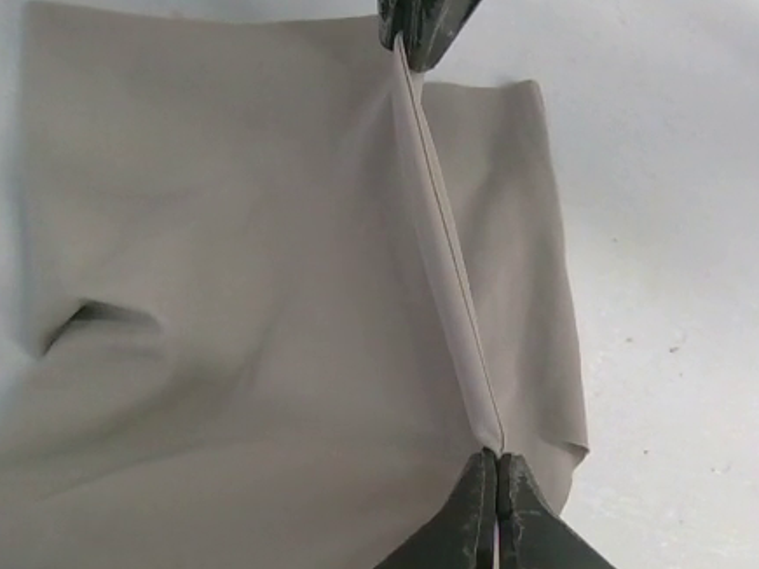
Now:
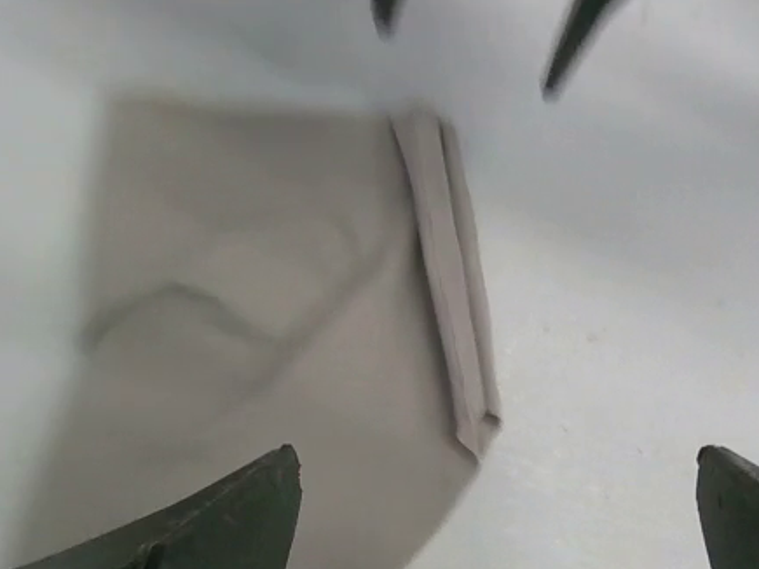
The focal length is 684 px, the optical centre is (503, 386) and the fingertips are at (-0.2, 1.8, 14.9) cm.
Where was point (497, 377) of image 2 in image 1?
[584, 400]
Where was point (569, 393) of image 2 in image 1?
[650, 412]
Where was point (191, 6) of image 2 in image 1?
out of view
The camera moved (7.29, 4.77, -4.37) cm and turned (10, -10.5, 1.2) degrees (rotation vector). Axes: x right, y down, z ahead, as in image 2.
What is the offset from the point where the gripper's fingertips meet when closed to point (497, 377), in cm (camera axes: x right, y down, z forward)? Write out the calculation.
Same point in image 1: (584, 400)
Lens distortion: small
Corrected for the turn = (584, 400) rotated by (-10, 10.5, -1.2) degrees = (720, 521)
Parallax in x = 720 - 497 = 223 px
Pixels from centre = 720 - 503 = 217 px
Depth = (focal length * move right - pixels from centre * move ahead) / parallax = (684 * 7.29 - 217 * (-4.37)) / 223 = (4986.36 - (-948.29)) / 223 = 5934.65 / 223 = 26.6 cm
Right of the camera = (x - centre x) * depth / focal length = (497 - 503) * 26.6 / 684 = -0.2 cm
Down from the camera = (y - centre y) * depth / focal length = (377 - 386) * 26.6 / 684 = -0.4 cm
Offset = (right, down, depth) - fingertips = (-0.2, -0.4, 26.6) - (-0.2, 1.8, 14.9) = (0.0, -2.2, 11.7) cm
Would closing now pinch that exact spot? no
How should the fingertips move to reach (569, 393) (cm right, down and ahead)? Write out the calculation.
Same point in image 1: (650, 412)
Lens distortion: small
Corrected for the turn = (650, 412) rotated by (-10, 10.5, -1.2) degrees = (795, 534)
Parallax in x = 795 - 569 = 226 px
Pixels from centre = 795 - 503 = 292 px
Depth = (focal length * move right - pixels from centre * move ahead) / parallax = (684 * 7.29 - 292 * (-4.37)) / 226 = (4986.36 - (-1276.04)) / 226 = 6262.4 / 226 = 27.7 cm
Right of the camera = (x - centre x) * depth / focal length = (569 - 503) * 27.7 / 684 = 2.7 cm
Down from the camera = (y - centre y) * depth / focal length = (393 - 386) * 27.7 / 684 = 0.3 cm
Offset = (right, down, depth) - fingertips = (2.7, 0.3, 27.7) - (-0.2, 1.8, 14.9) = (2.9, -1.5, 12.8) cm
Would closing now pinch that exact spot? no
